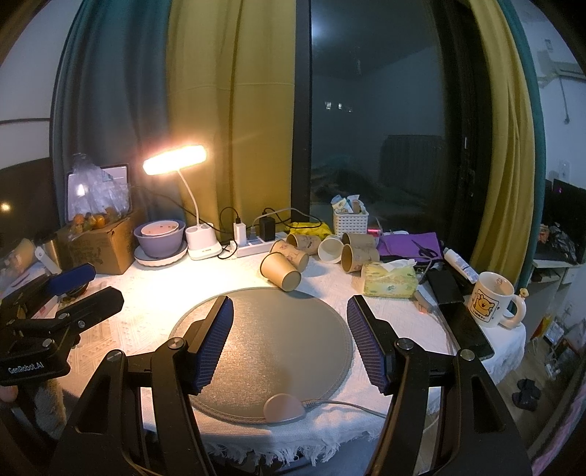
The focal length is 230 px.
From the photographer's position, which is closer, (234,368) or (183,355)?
(183,355)

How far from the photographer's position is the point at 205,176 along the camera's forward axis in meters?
0.593

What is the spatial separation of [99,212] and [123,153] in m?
0.220

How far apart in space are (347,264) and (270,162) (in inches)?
14.00

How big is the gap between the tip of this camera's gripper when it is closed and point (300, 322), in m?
0.285

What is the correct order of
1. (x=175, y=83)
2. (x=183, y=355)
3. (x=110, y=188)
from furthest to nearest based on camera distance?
(x=110, y=188), (x=175, y=83), (x=183, y=355)

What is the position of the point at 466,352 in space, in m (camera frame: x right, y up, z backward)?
(0.070, -0.045, -0.060)

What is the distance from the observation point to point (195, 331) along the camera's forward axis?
0.086m

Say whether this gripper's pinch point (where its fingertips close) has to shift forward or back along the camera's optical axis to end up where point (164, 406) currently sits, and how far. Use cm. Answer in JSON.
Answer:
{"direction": "back", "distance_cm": 8.6}

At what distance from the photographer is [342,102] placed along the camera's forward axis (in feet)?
2.212

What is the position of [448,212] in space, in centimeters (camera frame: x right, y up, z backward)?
(82.5, 13.9, -96.0)

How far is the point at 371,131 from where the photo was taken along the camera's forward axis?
2.457 ft

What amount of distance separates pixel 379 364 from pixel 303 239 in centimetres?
54.6

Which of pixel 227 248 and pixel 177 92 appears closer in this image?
pixel 177 92

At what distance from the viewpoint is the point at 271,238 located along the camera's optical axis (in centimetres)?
68.4

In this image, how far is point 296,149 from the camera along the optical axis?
680 millimetres

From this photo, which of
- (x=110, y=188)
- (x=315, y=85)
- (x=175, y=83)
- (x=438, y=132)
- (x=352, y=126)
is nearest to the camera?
(x=175, y=83)

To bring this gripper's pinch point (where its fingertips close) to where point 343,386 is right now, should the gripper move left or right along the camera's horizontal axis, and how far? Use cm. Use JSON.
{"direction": "right", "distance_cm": 7.3}

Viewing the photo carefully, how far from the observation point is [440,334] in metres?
0.320

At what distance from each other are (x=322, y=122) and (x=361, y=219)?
35.1 centimetres

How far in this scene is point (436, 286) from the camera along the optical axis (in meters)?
0.424

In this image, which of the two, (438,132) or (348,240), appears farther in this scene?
(438,132)

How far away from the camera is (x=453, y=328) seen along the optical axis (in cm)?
31.3

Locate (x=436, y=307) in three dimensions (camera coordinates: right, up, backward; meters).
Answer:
(0.298, -0.138, -0.373)

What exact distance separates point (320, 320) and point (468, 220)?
37.80 inches

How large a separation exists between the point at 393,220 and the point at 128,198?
1.038 metres

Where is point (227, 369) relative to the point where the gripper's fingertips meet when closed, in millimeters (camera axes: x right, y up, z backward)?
(-93, -157, -155)
